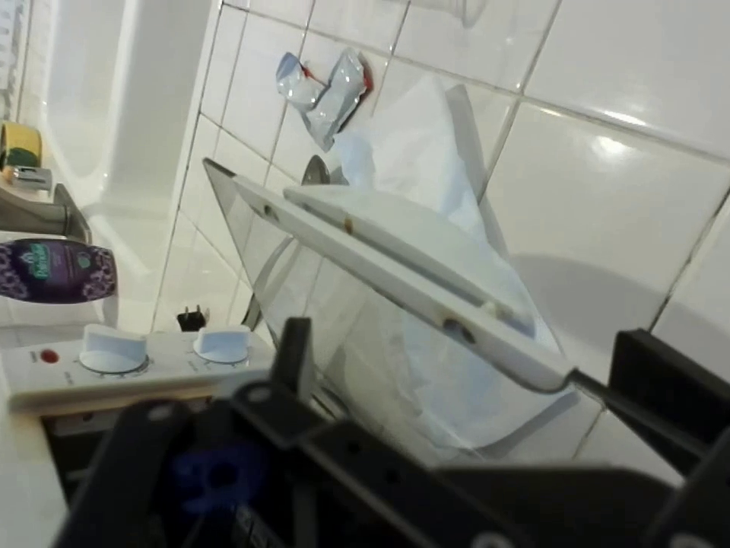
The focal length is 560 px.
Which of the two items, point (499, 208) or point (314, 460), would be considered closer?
point (314, 460)

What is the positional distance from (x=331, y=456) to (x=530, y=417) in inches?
8.42

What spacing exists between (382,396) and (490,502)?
0.287 m

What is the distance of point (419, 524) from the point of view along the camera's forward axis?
0.238 ft

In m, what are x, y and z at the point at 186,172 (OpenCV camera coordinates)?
(-0.201, -0.115, 0.627)

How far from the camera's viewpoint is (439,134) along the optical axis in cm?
31.6

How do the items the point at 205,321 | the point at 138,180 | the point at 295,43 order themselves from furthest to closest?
the point at 138,180 > the point at 205,321 > the point at 295,43

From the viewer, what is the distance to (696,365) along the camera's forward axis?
129 millimetres

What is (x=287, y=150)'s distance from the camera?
1.530ft

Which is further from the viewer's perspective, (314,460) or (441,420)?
(441,420)

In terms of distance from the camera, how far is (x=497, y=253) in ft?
1.000

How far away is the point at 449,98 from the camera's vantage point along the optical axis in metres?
0.330

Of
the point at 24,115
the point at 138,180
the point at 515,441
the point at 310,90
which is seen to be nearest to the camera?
the point at 515,441

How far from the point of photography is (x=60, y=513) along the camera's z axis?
0.246 meters

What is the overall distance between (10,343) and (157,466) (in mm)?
757

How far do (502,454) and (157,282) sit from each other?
51.7 centimetres

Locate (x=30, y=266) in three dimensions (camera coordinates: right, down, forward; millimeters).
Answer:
(-442, -10, 733)

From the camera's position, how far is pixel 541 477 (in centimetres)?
9.4

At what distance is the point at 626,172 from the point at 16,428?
0.323m

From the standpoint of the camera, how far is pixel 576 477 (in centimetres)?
9.4

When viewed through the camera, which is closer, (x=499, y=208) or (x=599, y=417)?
(x=599, y=417)

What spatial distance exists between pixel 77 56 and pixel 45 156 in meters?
0.226

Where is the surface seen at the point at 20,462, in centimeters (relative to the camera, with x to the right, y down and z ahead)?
(-16.5, 9.0, 26.6)
